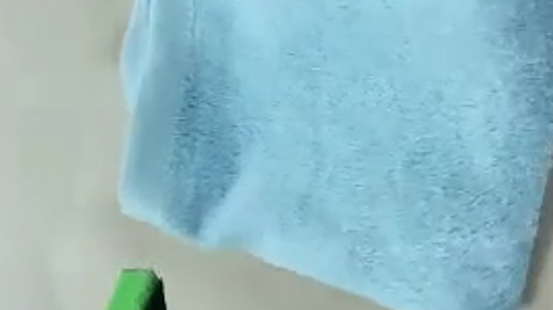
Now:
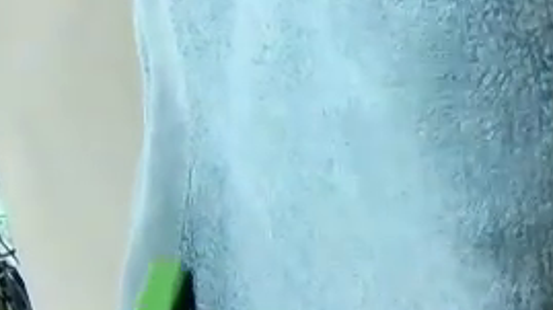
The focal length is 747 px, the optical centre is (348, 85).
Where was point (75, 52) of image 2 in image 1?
out of view
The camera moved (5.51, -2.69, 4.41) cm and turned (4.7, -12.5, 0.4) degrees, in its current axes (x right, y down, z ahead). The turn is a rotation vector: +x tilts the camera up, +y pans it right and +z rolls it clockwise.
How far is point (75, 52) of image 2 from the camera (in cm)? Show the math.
In image 1: out of view, so can't triangulate
Depth ≈ 38.2 cm
